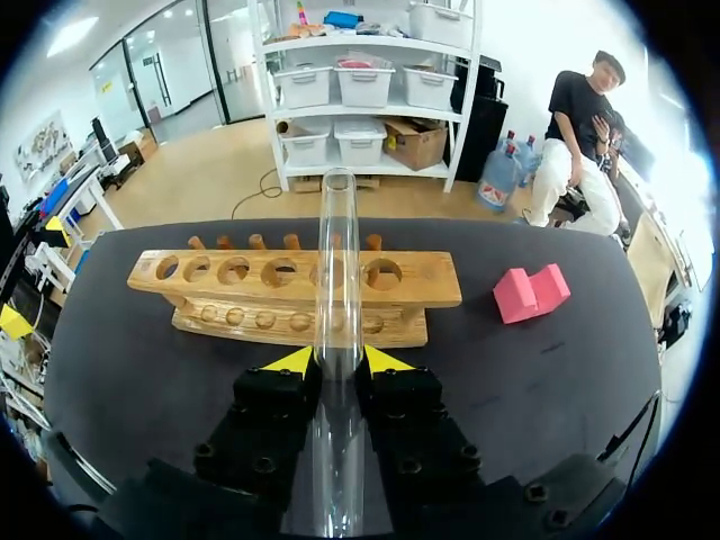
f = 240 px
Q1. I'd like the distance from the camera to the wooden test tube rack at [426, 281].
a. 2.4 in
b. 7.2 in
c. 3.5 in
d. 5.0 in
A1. d

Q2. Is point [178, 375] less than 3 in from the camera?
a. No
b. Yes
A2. a

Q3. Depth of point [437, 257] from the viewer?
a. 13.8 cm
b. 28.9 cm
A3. a

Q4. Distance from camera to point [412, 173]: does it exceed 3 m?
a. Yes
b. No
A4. b

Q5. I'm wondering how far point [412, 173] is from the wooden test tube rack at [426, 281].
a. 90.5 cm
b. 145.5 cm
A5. b

